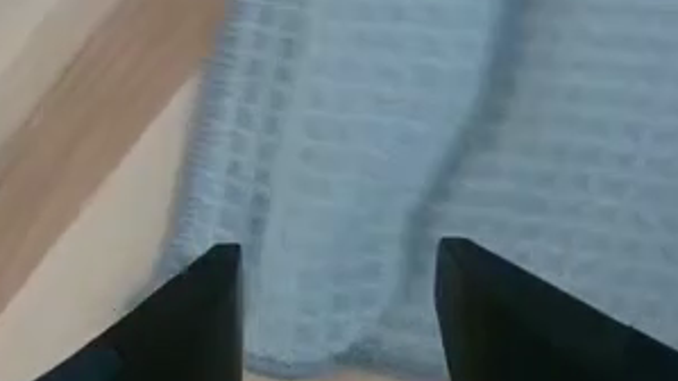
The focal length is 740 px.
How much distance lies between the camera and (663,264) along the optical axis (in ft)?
0.603

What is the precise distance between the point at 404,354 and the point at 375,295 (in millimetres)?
17

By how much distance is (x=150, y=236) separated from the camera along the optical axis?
0.200 m

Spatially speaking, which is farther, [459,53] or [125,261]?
[125,261]

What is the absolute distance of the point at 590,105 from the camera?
0.182 meters

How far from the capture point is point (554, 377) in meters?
0.074

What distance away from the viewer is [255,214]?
0.192 metres

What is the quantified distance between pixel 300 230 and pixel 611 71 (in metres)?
0.084

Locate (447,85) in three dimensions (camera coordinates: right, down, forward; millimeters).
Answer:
(26, -26, 182)

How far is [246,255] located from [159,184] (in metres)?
0.031

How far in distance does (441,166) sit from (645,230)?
50 mm

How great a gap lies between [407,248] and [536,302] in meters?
0.104

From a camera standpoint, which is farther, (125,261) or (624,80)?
(125,261)

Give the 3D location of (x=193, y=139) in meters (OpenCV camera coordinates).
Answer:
(-0.039, -0.014, 0.196)

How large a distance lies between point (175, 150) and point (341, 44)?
5.4cm

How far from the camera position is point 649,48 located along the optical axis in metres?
0.179

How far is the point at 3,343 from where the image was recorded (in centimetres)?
21.0

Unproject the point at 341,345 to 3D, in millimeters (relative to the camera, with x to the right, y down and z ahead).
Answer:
(0, 39, 191)

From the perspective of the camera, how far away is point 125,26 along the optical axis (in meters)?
0.195

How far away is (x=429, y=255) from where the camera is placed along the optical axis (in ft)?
0.623

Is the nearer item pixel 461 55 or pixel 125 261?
pixel 461 55
